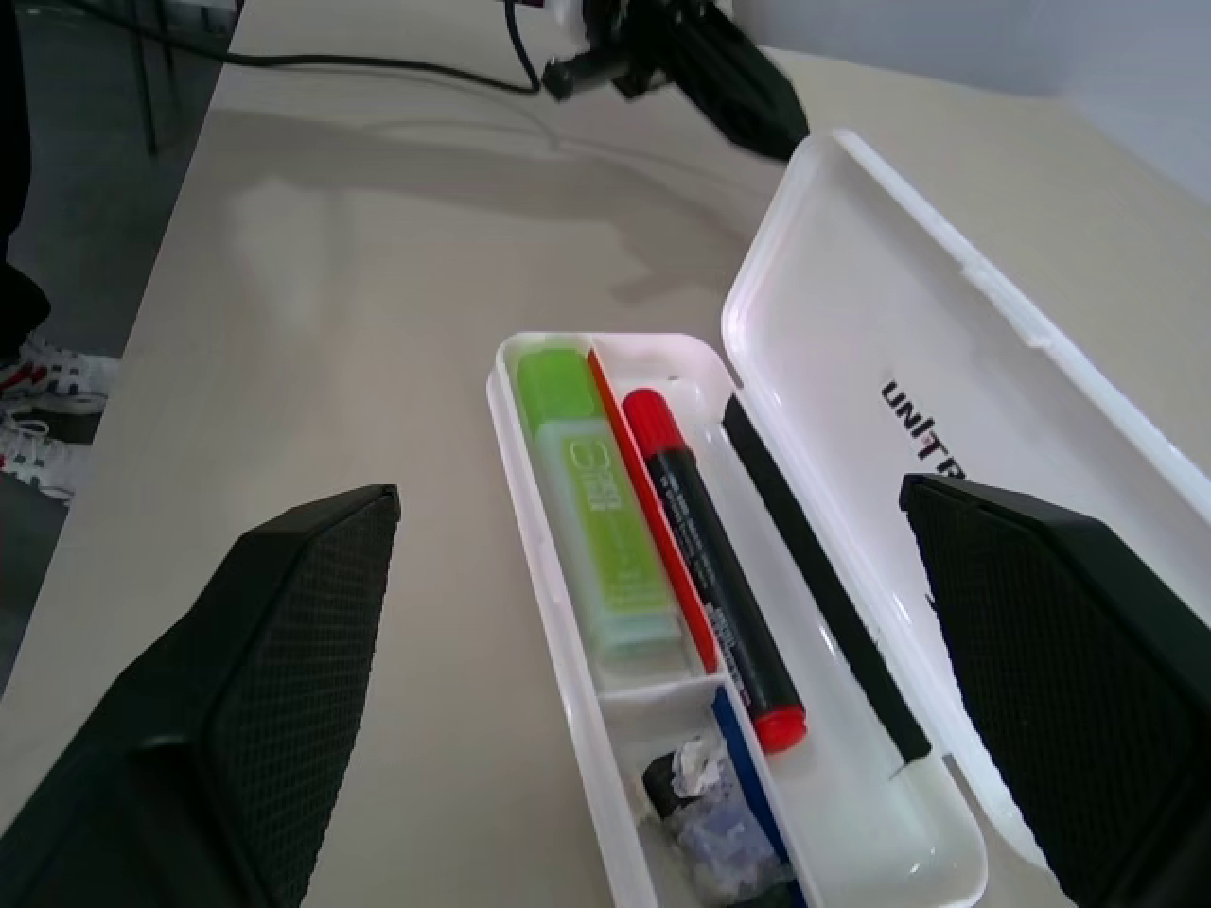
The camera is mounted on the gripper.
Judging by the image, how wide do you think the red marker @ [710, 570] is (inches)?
Approximately 0.6 inches.
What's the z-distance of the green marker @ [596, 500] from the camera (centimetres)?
22.6 centimetres from the camera.
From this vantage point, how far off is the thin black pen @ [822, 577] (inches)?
9.3 inches, roughly.
